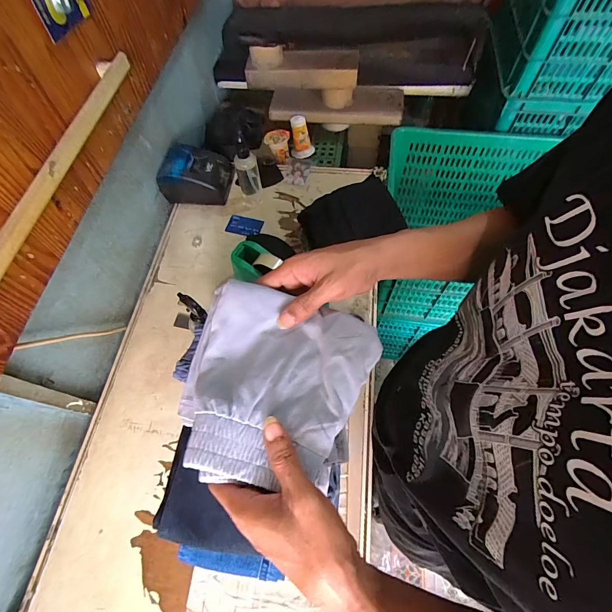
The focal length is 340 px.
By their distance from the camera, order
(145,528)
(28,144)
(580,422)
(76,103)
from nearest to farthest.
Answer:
(580,422) < (28,144) < (76,103) < (145,528)

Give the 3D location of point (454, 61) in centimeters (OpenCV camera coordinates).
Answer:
(45.6, -75.4, 105.8)

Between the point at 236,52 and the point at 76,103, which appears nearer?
the point at 76,103

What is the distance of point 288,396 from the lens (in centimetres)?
29.8

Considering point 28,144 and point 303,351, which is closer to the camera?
point 303,351

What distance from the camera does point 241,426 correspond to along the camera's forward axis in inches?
10.87

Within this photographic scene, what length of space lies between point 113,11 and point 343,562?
0.79m

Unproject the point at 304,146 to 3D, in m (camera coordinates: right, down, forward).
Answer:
(-0.004, -0.463, 0.992)

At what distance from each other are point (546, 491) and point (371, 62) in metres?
1.15

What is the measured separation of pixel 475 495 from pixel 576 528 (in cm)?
8.8

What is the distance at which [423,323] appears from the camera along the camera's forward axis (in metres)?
1.08

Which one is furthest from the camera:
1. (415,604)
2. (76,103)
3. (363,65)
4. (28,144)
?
(363,65)

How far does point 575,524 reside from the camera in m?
0.17

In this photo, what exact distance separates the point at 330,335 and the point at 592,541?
213 mm

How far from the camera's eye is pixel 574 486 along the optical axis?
0.563 feet

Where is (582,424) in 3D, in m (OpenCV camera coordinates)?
(0.145, 0.062, 0.182)

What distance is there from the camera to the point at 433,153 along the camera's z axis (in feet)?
3.26

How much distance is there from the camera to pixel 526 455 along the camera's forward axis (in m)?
0.20

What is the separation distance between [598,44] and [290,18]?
2.245 feet

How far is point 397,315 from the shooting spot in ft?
3.46

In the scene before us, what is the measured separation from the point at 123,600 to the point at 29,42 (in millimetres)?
748

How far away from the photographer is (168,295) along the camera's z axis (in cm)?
72.2

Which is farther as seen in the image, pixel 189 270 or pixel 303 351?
pixel 189 270
